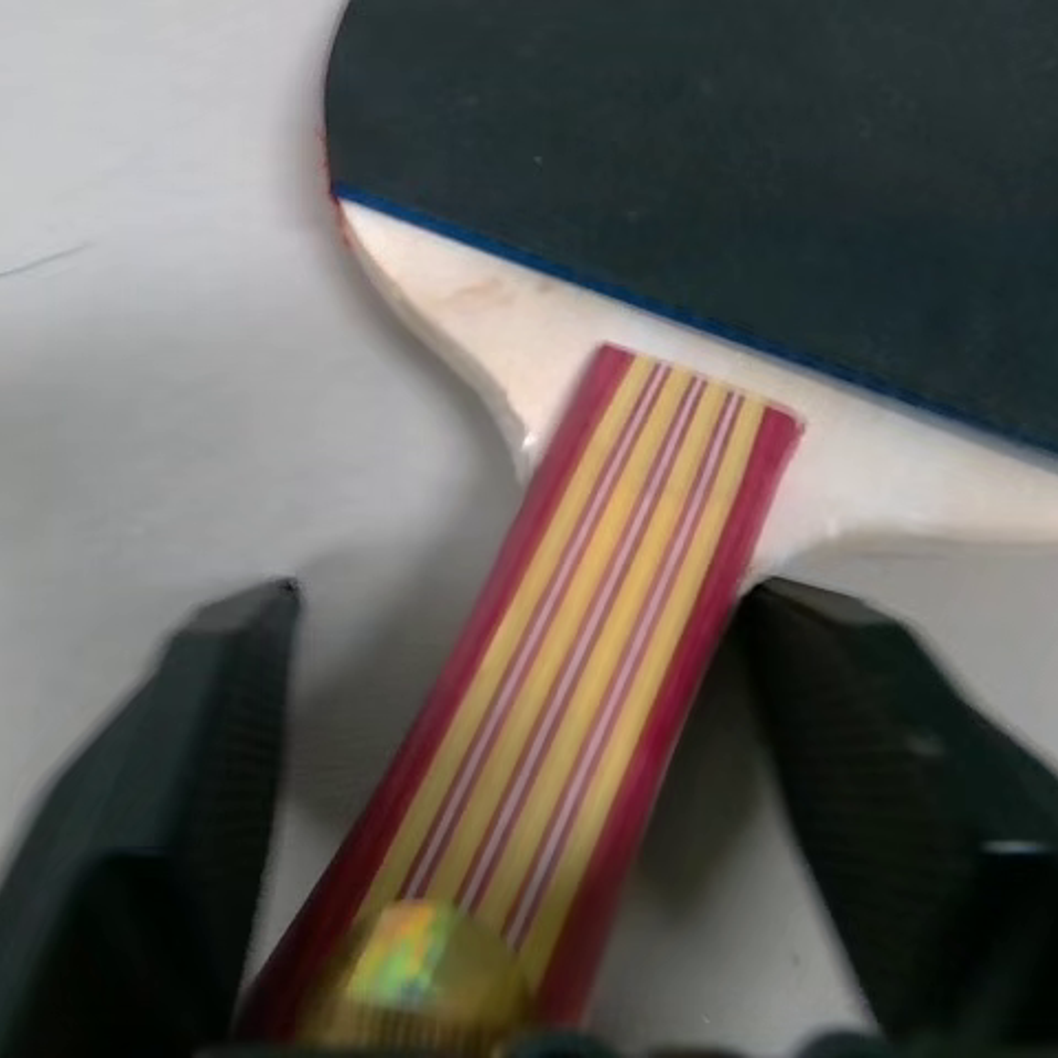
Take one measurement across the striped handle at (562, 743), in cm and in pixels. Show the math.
Real size ≈ 2.3 cm
Edge pixels: (442, 679), (653, 792)
Size in the image = √((653 - 442)² + (792 - 679)²) = 239 px
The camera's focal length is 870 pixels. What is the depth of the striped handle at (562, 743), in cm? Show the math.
Distance from the camera = focal length × real size / size in the image = 870 × 2.3 / 239 = 8.4 cm
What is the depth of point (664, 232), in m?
0.120
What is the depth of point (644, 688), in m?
0.086
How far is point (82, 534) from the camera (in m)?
0.116
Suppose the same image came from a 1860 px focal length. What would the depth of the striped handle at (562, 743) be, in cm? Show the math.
Distance from the camera = focal length × real size / size in the image = 1860 × 2.3 / 239 = 17.9 cm
